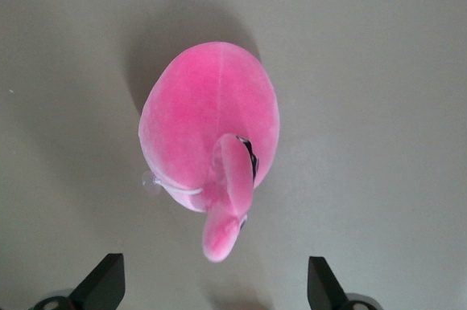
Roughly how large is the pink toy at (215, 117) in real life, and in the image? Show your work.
True size ≈ 16.0 cm
Edges: (177, 201), (246, 51)
Apparent size = √((246 - 177)² + (201 - 51)²) = 165 px
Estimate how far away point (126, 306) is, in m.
0.594
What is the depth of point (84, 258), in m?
0.519
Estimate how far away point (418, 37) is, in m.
0.336
